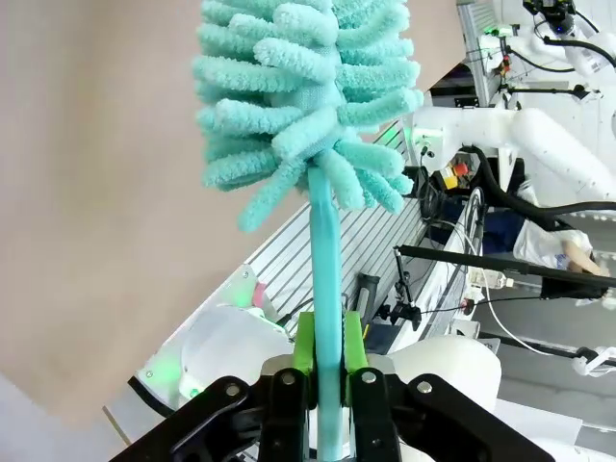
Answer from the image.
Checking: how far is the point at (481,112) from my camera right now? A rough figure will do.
82 centimeters
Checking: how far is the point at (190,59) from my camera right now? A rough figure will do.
27 centimeters
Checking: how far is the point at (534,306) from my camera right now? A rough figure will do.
282 centimeters
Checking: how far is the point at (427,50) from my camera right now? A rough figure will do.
65 centimeters
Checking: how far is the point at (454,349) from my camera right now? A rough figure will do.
32 centimeters
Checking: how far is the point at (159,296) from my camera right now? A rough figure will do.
29 centimeters
